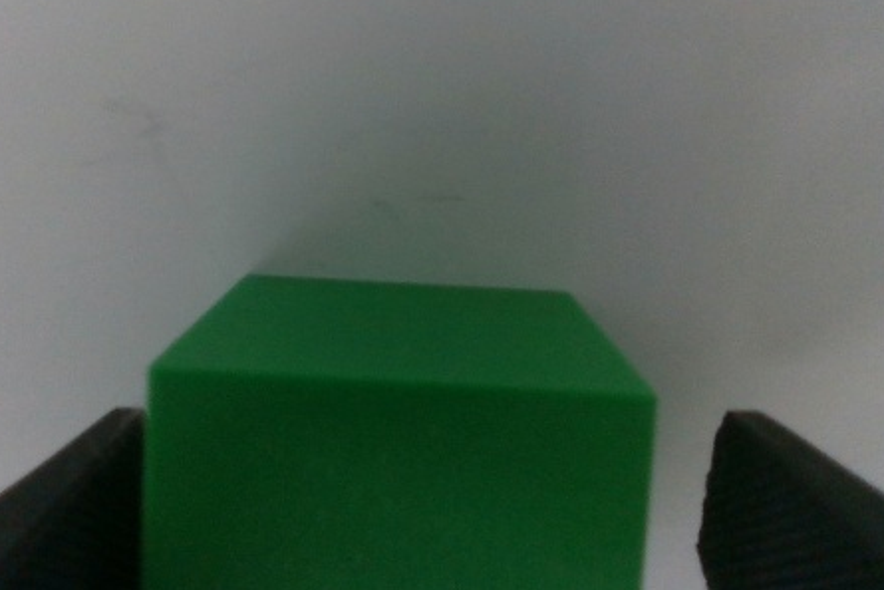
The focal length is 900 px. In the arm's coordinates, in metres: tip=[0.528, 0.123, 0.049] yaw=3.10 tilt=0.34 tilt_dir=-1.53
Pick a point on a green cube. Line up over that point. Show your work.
Green cube: pixel (404, 436)
Spot straight below the gripper: (427, 482)
Offset right in the image: about -0.003 m
Offset up in the image: about 0.013 m
Image right, in the arm's axes = (cos(yaw), sin(yaw)) = (cos(3.10), sin(3.10)) = (-0.999, 0.042)
Image up, in the arm's axes = (-sin(yaw), cos(yaw)) = (-0.042, -0.999)
Move = offset right * image right + offset up * image up = -0.003 * (-0.999, 0.042) + 0.013 * (-0.042, -0.999) = (0.002, -0.013) m
Target = tip + move = (0.528, 0.123) + (0.002, -0.013) = (0.530, 0.110) m
Distance to move = sqrt(0.002^2 + (-0.013)^2) = 0.013 m
Already lined up (within 0.02 m)? 0.013 < 0.02, so yes
